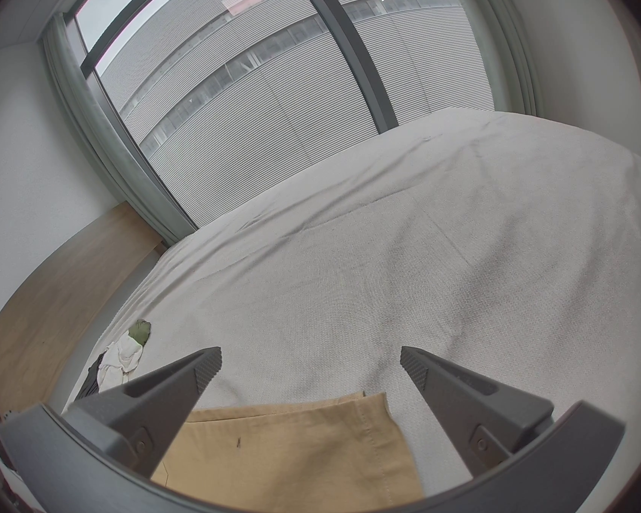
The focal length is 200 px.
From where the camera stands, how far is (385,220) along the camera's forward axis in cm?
29.2

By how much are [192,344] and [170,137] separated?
126.7cm

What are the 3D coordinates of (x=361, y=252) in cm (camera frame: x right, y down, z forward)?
(5.5, -0.5, 26.2)

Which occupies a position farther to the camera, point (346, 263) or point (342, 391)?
point (346, 263)

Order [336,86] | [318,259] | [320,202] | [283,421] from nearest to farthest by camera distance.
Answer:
[283,421] < [318,259] < [320,202] < [336,86]

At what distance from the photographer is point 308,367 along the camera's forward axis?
0.172 metres

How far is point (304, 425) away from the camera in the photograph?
121 millimetres

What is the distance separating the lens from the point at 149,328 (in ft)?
1.272

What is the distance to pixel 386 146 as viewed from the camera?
60.3 cm

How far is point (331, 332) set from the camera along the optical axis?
19.2 centimetres

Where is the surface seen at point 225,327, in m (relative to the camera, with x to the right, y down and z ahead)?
(-0.144, 0.111, 0.271)

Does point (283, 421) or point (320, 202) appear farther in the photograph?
point (320, 202)

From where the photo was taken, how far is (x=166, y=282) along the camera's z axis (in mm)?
597

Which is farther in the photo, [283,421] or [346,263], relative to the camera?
[346,263]

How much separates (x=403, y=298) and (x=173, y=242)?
146.5cm

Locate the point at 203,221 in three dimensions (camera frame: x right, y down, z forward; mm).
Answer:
(-795, -237, 1182)

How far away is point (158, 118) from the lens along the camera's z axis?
0.793 metres

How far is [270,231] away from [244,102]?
2.928ft

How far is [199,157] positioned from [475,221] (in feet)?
4.304

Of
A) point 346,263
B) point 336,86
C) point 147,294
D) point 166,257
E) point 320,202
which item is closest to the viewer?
point 346,263

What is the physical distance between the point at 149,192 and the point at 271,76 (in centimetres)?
98.3

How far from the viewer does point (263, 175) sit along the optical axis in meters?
1.054

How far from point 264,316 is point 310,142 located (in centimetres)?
100.6
